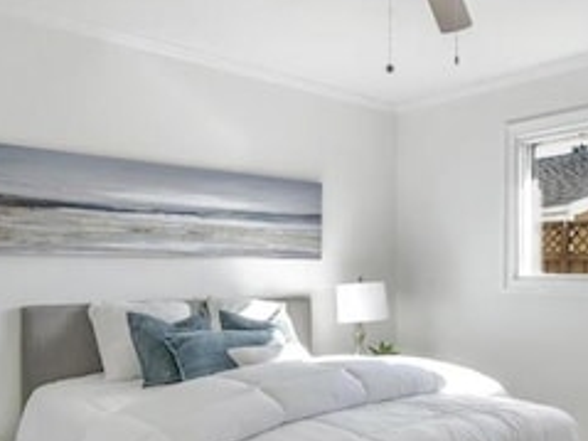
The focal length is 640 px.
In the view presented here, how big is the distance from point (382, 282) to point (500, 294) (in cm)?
100

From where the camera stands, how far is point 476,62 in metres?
3.81

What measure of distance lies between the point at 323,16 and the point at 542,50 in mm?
1233

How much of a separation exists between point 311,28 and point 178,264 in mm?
1505

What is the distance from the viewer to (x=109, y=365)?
3.39 m

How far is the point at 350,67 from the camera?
410 centimetres

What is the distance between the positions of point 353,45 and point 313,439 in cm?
232

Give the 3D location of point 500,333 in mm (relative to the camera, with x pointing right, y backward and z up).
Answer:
(1329, -3909, -723)

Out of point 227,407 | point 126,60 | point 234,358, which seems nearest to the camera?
point 227,407

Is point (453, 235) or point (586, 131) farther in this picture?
point (453, 235)

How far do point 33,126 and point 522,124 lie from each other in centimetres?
265

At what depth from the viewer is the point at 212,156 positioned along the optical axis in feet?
13.5

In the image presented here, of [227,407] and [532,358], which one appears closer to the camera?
[227,407]

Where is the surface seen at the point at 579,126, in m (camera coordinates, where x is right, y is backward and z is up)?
(1.67, -3.56, 0.56)

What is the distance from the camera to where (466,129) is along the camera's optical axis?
4.31m

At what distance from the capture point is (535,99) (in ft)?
12.6

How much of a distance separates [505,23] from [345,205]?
1825mm

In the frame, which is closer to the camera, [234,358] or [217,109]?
[234,358]

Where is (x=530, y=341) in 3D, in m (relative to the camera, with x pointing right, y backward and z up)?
(1.46, -3.71, -0.74)

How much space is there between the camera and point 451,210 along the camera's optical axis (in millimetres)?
4377

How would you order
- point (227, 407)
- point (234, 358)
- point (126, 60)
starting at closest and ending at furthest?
point (227, 407) < point (234, 358) < point (126, 60)

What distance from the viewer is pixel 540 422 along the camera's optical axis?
229cm

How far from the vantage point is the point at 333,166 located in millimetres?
4597
